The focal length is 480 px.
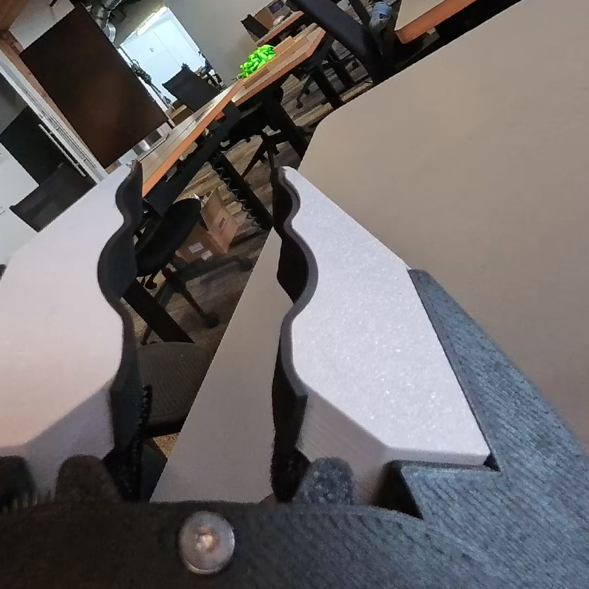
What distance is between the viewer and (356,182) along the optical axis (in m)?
0.38

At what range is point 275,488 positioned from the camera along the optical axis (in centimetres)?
20.6

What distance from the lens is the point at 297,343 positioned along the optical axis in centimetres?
8.2

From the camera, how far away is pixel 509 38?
41.3cm

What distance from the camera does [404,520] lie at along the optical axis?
0.06 meters

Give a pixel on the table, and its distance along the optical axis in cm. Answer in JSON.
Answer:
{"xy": [504, 228], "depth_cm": 24.3}

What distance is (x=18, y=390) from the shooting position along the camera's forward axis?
6.6cm

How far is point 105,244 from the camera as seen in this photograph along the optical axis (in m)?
0.09
